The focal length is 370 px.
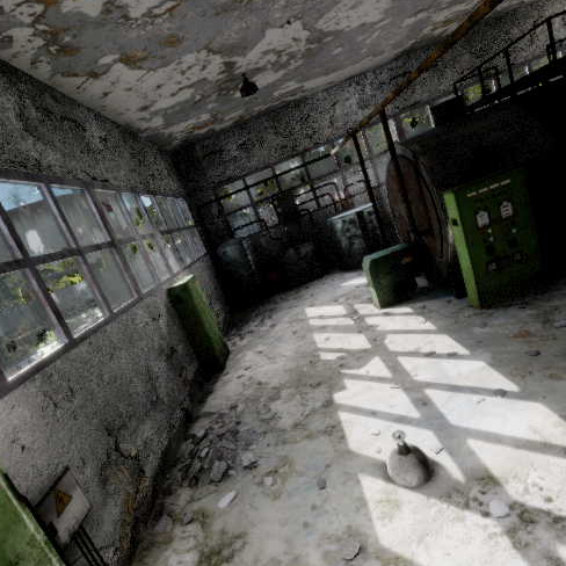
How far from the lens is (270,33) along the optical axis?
8.67 m

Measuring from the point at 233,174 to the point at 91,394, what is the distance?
41.3 ft

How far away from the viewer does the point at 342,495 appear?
13.9 feet

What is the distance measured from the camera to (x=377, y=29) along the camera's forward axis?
1119 cm

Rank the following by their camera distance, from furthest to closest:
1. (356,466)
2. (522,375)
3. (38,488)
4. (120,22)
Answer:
1. (120,22)
2. (522,375)
3. (356,466)
4. (38,488)

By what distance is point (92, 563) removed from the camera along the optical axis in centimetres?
372

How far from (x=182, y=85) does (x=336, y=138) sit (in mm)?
7875

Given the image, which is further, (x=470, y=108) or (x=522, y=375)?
(x=470, y=108)

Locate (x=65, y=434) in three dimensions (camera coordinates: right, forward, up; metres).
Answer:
(-2.51, 4.07, -1.76)

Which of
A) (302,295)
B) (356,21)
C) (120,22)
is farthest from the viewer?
(302,295)

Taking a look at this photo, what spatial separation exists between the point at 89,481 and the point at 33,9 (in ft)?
20.3

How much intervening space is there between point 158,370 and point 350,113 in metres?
13.1

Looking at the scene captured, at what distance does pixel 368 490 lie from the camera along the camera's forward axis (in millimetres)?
4199

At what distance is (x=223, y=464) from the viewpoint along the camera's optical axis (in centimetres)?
536

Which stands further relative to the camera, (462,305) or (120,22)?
(462,305)

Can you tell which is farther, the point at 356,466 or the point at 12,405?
the point at 356,466

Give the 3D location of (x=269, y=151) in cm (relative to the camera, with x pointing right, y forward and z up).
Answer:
(-58, 1570, 533)

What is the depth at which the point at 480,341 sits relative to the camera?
6.52 meters

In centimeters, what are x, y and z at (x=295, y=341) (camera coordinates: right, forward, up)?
(31, 967, -158)

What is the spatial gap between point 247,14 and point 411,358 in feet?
23.7

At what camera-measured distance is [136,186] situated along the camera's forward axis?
9699mm

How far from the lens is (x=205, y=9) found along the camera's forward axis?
679cm

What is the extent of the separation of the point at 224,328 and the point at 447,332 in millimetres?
8060
